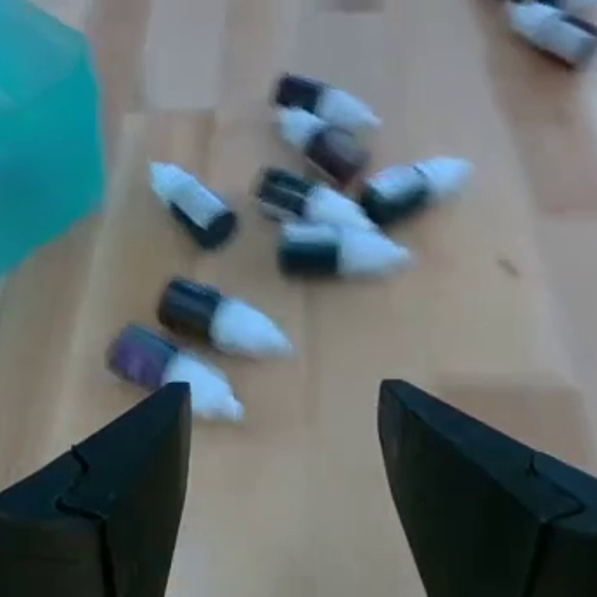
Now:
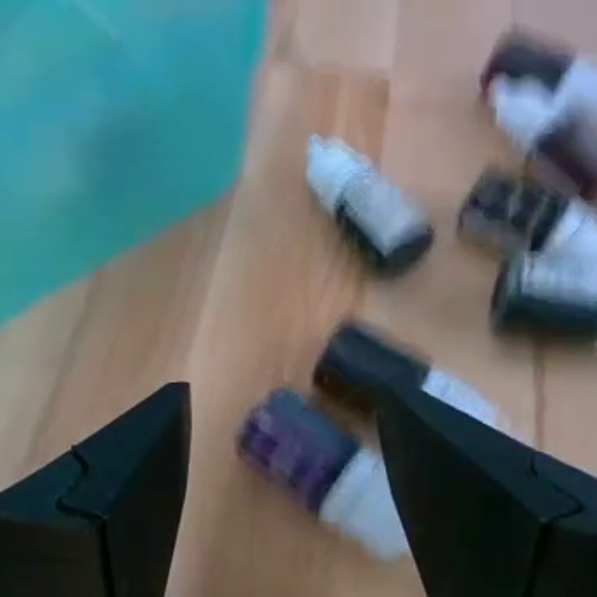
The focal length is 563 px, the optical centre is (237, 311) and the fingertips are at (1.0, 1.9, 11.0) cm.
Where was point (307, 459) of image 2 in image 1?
[148, 363]
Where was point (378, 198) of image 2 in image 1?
[195, 197]
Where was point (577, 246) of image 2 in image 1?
[324, 214]
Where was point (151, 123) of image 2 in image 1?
[31, 168]
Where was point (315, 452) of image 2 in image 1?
[153, 358]
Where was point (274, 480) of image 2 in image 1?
[131, 379]
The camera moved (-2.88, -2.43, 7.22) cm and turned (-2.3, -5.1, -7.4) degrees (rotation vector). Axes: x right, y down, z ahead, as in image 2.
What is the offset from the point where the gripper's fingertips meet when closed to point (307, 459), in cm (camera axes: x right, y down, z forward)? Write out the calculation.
In image 1: (148, 363)
Lens distortion: small
Without the rotation = (148, 363) rotated by (2.3, 5.1, 7.4) degrees = (194, 331)
Shift in y = 331 - 459 = -128 px
Pixels from centre = 331 - 311 = 20 px
Depth = (focal length * move down - pixels from centre * move ahead) / shift = (563 * (-2.43) - 20 * 7.22) / (-128) = (-1368.09 - 144.4) / (-128) = -1512.49 / (-128) = 11.8 cm
Right of the camera = (x - centre x) * depth / focal length = (307 - 237) * 11.8 / 563 = 1.5 cm
Down from the camera = (y - centre y) * depth / focal length = (459 - 311) * 11.8 / 563 = 3.1 cm
Offset = (right, down, depth) - fingertips = (1.5, 3.1, 11.8) - (1.0, 1.9, 11.0) = (0.5, 1.2, 0.8) cm
Is that point where the fingertips would close? maybe
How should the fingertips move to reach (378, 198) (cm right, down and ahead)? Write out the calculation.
In image 1: (195, 197)
Lens distortion: small
Without the rotation = (195, 197) rotated by (2.3, 5.1, 7.4) degrees = (262, 172)
Shift in x = 262 - 378 = -116 px
Pixels from centre = 262 - 237 = 25 px
Depth = (focal length * move right - pixels from centre * move ahead) / shift = (563 * (-2.88) - 25 * 7.22) / (-116) = (-1621.44 - 180.5) / (-116) = -1801.94 / (-116) = 15.5 cm
Right of the camera = (x - centre x) * depth / focal length = (378 - 237) * 15.5 / 563 = 3.9 cm
Down from the camera = (y - centre y) * depth / focal length = (198 - 311) * 15.5 / 563 = -3.1 cm
Offset = (right, down, depth) - fingertips = (3.9, -3.1, 15.5) - (1.0, 1.9, 11.0) = (2.9, -5.0, 4.5) cm
Is that point where the fingertips would close? no
